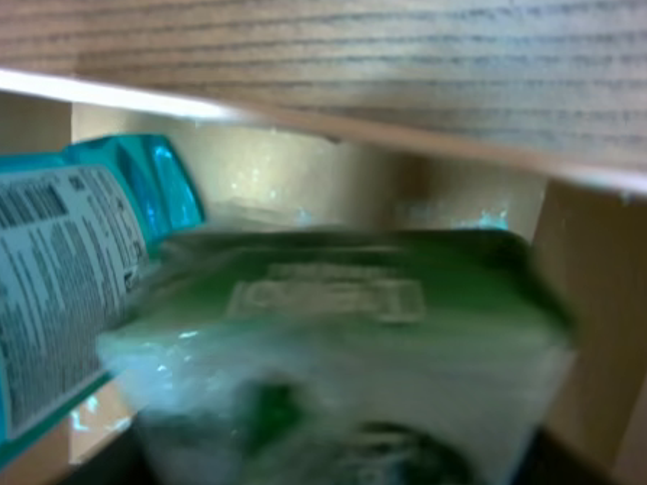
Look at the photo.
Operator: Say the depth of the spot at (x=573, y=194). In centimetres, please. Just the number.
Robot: 15.6
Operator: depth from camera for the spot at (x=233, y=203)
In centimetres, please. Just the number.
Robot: 18.1
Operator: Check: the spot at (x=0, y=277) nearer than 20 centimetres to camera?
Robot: yep
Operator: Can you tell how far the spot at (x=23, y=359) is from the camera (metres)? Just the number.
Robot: 0.101
